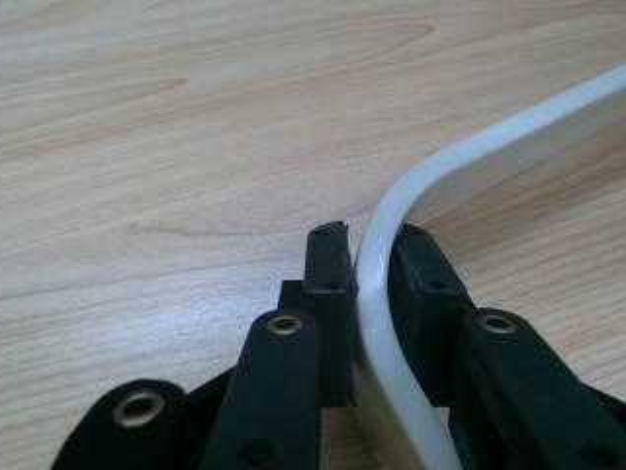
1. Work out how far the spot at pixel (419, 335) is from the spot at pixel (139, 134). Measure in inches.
around 4.5 in
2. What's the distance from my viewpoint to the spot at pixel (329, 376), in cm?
around 7.8 cm
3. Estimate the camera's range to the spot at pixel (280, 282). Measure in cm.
around 11.7 cm
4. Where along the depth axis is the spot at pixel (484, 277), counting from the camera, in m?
around 0.117 m
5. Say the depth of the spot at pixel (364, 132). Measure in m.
around 0.143 m
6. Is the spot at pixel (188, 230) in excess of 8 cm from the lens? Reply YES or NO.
YES
